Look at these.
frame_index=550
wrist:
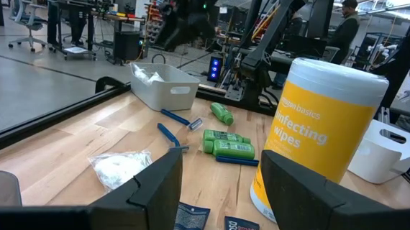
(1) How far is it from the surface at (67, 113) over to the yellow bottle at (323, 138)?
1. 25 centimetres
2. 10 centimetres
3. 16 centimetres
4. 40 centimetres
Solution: 4
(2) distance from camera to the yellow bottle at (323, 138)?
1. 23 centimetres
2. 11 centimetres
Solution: 1
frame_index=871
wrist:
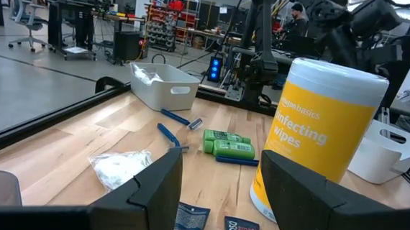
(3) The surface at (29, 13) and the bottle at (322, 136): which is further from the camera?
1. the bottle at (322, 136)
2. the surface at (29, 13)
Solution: 2
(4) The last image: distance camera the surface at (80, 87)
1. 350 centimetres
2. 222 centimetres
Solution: 2
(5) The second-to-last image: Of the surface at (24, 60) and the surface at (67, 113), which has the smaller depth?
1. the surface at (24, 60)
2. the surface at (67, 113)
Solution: 2
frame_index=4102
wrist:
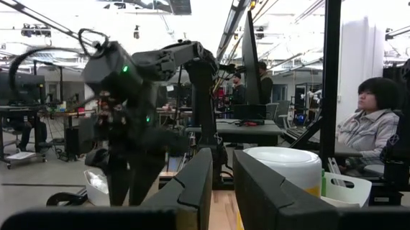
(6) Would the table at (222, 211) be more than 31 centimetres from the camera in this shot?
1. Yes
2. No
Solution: 1
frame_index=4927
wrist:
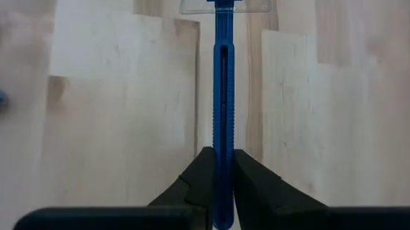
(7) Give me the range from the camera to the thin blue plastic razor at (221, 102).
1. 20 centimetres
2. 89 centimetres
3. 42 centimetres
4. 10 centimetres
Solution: 4
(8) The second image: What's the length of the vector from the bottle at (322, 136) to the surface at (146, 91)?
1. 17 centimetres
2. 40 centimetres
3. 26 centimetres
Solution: 2
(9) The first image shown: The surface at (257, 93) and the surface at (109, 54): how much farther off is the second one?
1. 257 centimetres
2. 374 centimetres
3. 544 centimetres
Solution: 1
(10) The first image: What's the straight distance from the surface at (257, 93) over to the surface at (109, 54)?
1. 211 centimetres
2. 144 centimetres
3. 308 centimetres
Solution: 3
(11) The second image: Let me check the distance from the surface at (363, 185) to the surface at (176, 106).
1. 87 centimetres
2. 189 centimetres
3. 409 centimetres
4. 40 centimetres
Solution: 4
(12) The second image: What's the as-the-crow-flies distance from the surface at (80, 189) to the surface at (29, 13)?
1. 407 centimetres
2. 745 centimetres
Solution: 1
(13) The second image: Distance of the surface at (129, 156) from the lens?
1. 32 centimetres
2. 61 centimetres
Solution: 1
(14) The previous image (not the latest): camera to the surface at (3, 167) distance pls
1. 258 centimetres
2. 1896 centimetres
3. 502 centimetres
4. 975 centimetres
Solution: 1
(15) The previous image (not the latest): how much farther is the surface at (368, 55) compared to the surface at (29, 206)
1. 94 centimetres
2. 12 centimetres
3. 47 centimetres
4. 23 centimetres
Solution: 1
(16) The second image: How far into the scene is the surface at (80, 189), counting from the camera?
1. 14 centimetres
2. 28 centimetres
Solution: 2
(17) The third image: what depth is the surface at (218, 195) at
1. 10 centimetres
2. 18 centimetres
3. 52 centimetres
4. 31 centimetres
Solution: 3
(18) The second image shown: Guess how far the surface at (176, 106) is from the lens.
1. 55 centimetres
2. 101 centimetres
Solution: 1
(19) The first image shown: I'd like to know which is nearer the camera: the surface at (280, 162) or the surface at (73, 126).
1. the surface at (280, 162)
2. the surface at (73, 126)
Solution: 1
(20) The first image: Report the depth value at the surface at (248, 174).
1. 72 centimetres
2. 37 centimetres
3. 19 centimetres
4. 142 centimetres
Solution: 2
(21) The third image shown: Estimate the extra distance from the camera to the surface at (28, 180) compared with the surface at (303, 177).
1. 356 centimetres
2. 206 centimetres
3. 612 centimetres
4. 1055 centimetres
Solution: 2
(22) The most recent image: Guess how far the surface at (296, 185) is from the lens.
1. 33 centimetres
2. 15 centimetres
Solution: 2
